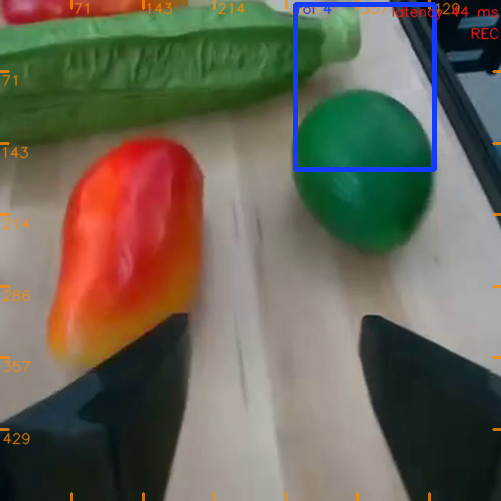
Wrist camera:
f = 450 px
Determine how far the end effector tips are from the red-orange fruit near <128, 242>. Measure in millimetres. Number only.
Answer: 92
